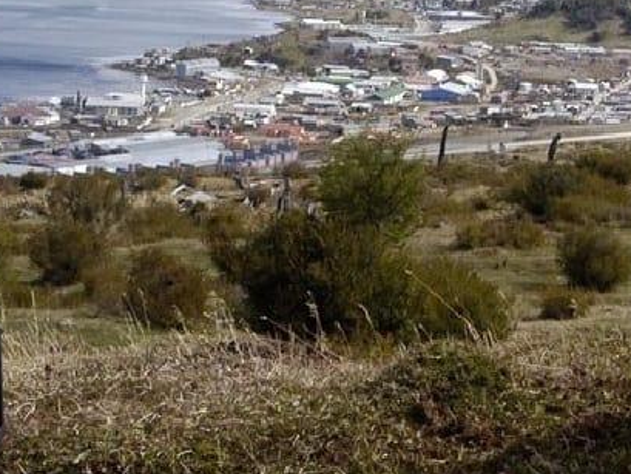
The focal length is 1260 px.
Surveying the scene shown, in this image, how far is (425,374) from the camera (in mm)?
5531

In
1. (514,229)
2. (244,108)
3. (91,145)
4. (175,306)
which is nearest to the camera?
(175,306)

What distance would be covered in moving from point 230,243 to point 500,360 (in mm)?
8703

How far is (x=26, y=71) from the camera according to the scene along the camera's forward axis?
2512 inches

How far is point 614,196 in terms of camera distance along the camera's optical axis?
1886cm

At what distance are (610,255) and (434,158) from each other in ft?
63.3

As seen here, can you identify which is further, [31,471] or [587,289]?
[587,289]

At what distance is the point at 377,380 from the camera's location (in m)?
5.57

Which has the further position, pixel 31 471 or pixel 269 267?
pixel 269 267

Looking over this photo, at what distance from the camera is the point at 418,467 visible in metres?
4.82

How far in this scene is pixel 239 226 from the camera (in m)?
17.9

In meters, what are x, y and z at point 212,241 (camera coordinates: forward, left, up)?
(15.78, 1.26, -0.05)

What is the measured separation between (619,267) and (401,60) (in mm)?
61594

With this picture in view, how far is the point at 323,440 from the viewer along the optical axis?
4.96 metres

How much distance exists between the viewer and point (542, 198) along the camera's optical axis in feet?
61.3

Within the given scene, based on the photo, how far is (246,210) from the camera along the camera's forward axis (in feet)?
69.5

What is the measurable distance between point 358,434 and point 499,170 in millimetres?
20632

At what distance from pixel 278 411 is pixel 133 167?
29.4 metres

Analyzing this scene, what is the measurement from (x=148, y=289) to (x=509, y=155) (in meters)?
20.3

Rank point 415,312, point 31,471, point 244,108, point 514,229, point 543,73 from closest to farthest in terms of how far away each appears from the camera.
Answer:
point 31,471
point 415,312
point 514,229
point 244,108
point 543,73

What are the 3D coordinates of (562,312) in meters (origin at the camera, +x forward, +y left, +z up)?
(11.91, -2.37, -0.72)

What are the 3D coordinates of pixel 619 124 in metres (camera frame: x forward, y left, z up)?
(46.80, -11.56, 4.27)

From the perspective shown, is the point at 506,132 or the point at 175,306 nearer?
the point at 175,306
